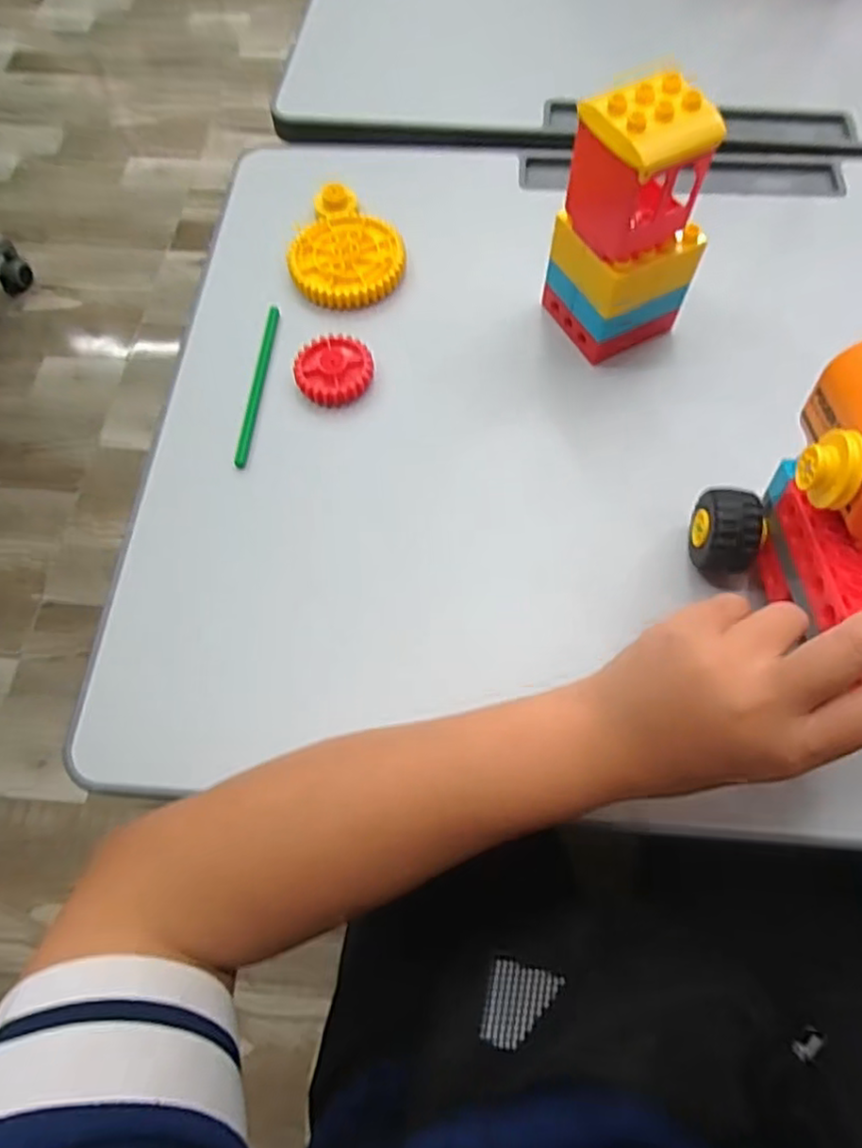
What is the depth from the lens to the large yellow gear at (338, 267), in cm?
45.0
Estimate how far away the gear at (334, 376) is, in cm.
41.2
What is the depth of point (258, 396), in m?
0.412
